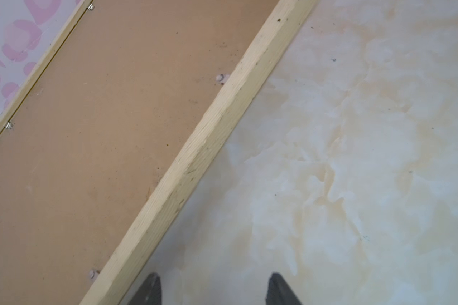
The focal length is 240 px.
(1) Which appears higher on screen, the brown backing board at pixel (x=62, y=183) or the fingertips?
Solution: The brown backing board at pixel (x=62, y=183).
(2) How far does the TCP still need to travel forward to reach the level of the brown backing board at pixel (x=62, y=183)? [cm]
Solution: Around 13 cm.
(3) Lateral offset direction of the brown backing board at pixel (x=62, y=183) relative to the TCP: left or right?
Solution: Left.
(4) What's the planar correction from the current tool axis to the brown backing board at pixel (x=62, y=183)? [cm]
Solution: Left: 14 cm; down: 4 cm.
